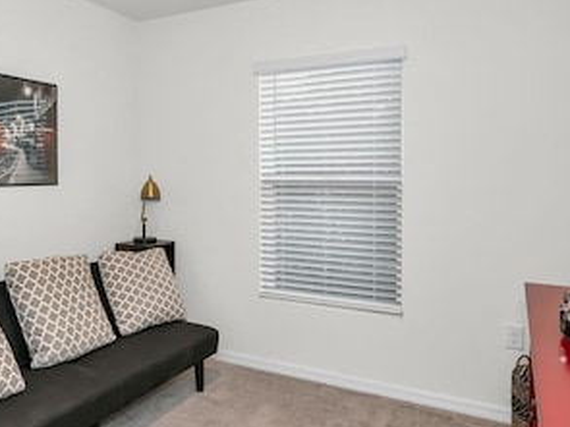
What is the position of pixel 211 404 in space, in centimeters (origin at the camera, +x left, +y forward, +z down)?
(45, 298, 111)

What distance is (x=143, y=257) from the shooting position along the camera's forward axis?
322 cm

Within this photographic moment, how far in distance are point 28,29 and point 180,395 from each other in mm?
2378

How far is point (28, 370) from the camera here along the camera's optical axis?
2.39 meters

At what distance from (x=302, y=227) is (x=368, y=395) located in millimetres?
1104

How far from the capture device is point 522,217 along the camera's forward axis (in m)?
2.97

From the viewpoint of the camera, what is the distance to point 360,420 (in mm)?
2923

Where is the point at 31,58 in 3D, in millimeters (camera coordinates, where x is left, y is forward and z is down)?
(1534, 2892, -935)

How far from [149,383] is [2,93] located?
179 centimetres

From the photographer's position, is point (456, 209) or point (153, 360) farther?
point (456, 209)

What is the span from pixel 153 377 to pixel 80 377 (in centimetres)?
40

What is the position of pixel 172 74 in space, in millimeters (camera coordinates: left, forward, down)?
(854, 3741, -1038)

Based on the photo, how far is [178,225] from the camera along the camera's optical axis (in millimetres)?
3794

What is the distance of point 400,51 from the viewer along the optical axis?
311cm

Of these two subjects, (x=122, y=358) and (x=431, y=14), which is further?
(x=431, y=14)

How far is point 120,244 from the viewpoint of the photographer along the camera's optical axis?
11.7ft

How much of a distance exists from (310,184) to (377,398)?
4.49 ft

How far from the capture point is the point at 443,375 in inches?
124

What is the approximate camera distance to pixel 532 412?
1.93 meters

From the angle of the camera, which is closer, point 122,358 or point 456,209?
point 122,358

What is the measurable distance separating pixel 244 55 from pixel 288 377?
219 cm
